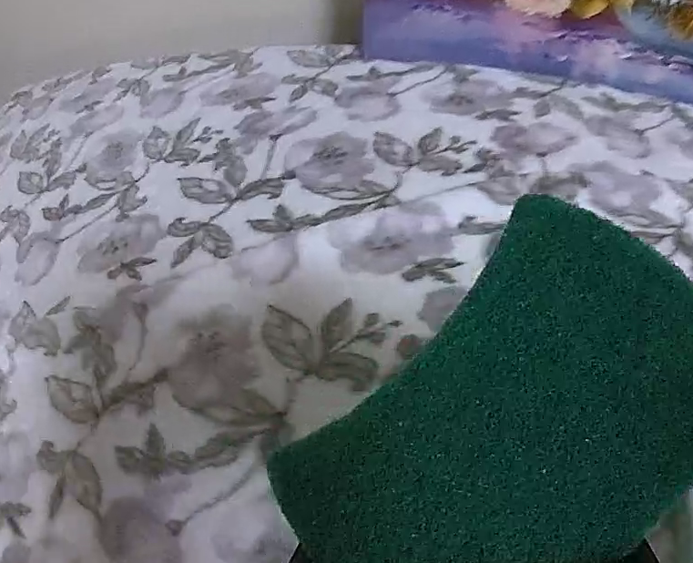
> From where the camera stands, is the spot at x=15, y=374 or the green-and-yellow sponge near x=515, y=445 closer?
the green-and-yellow sponge near x=515, y=445
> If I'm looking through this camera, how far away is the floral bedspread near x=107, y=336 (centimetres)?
34.4 cm
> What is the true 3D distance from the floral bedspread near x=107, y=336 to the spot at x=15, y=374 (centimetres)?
7.9 cm
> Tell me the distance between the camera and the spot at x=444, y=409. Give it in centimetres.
10.4 cm
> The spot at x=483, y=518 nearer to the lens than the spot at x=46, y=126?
yes
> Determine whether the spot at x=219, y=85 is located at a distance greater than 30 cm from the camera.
yes
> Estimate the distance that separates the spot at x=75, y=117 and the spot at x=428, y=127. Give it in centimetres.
38.7 cm
